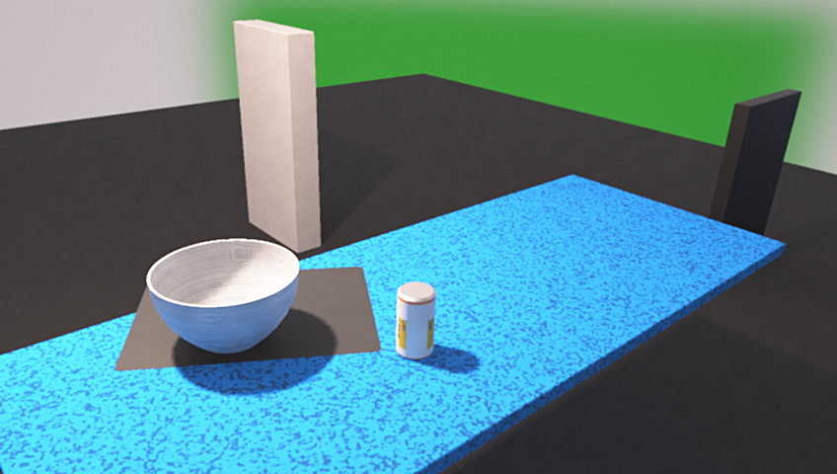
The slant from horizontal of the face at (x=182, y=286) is 65 deg.
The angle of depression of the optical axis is 24 deg.
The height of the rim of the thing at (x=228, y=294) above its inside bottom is 12.7 cm.
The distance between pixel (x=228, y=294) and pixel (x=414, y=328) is 38.4 cm.
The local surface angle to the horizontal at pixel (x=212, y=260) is 78 deg.
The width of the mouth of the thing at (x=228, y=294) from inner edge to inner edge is 24.5 cm.
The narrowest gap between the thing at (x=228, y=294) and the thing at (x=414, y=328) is 17.5 cm.
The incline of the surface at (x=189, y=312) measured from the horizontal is 86 deg.
